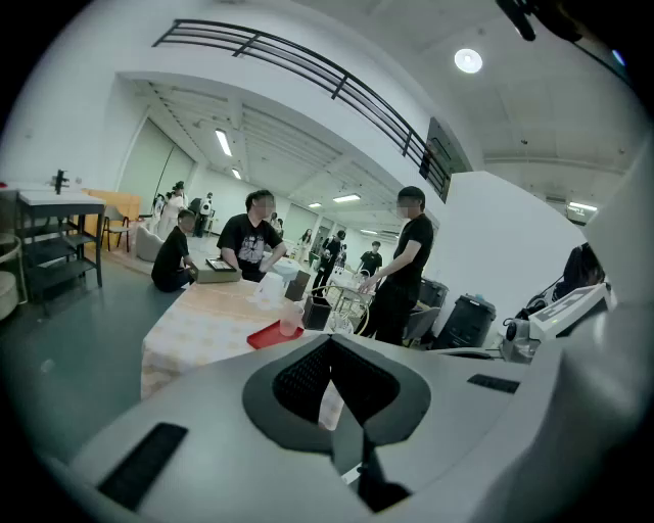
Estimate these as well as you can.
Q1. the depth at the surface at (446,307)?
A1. 228.8 centimeters.

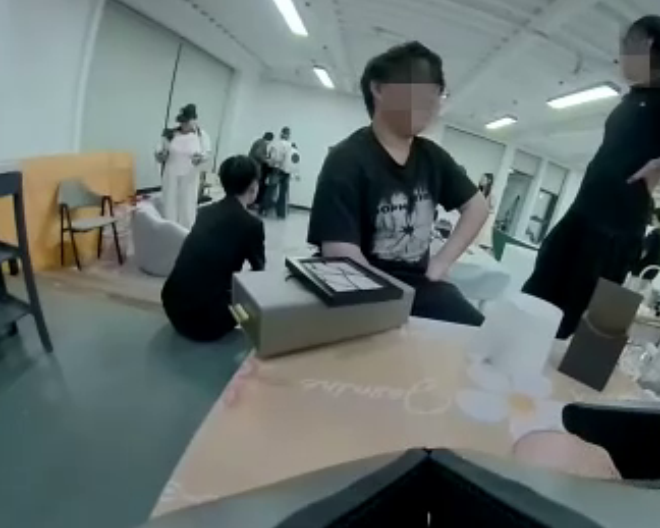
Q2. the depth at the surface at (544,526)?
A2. 4.0 centimeters.

